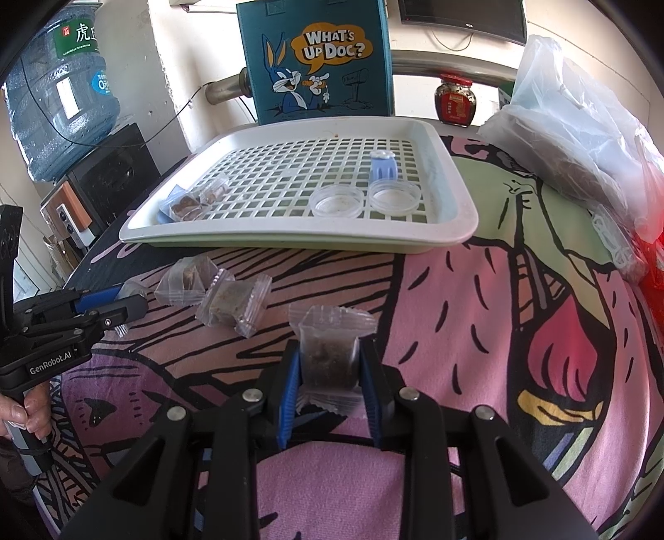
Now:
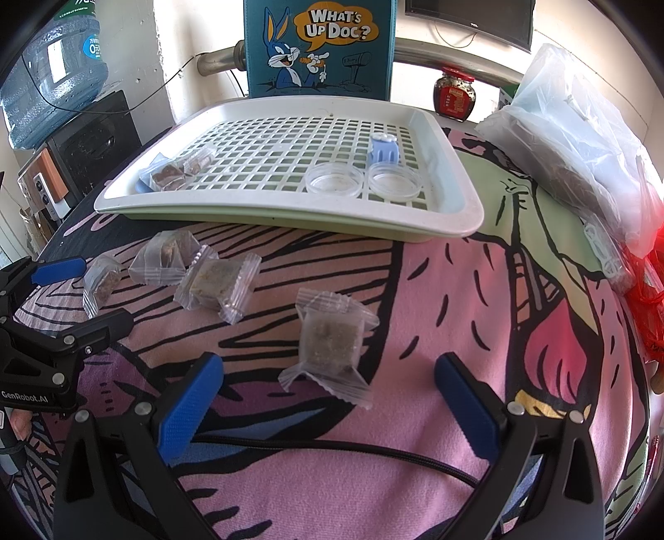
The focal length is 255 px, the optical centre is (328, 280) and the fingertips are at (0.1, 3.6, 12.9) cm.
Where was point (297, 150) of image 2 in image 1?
[304, 174]
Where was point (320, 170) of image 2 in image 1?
[323, 192]
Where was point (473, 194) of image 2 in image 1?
[467, 200]
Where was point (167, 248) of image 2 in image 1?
[188, 273]
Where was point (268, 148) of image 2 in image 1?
[278, 173]
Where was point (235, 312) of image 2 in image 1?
[249, 327]
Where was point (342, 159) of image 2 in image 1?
[346, 179]
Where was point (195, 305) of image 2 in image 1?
[215, 323]
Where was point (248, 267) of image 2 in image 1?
[260, 287]
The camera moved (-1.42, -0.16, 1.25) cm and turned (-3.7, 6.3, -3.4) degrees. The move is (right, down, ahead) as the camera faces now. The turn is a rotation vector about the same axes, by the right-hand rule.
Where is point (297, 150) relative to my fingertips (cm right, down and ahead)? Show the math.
In image 1: (304, 174)
Lens distortion: too large to triangulate
Estimated depth ≈ 22.0 cm
Right of the camera ≈ -3.0 cm
Down from the camera ≈ -12.5 cm
From the fingertips = (right, down, depth) − fingertips = (-3.0, -12.5, 22.0) − (0.1, 3.6, 12.9) = (-3.1, -16.1, 9.1) cm
Between the fingers? no
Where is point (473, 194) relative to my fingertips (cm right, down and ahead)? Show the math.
In image 1: (467, 200)
Lens distortion: too large to triangulate
Estimated depth ≈ 14.0 cm
Right of the camera ≈ 9.4 cm
Down from the camera ≈ -5.6 cm
From the fingertips = (right, down, depth) − fingertips = (9.4, -5.6, 14.0) − (0.1, 3.6, 12.9) = (9.3, -9.2, 1.1) cm
Between the fingers? no
